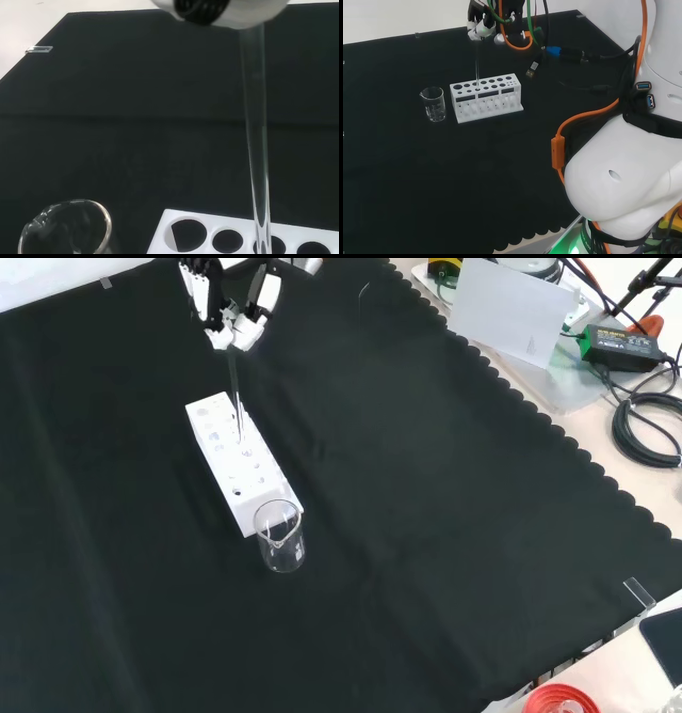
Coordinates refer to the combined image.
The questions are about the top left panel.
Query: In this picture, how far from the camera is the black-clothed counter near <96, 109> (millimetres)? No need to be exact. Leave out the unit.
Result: 623
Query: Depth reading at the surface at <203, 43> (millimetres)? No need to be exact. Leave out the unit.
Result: 721
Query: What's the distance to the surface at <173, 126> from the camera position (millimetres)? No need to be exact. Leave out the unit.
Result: 563
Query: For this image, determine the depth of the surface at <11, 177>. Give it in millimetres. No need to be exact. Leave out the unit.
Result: 538
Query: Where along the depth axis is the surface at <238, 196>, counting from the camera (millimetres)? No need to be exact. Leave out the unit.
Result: 450
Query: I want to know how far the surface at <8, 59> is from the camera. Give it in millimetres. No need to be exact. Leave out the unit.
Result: 2522
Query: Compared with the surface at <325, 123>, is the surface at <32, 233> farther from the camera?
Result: Nope
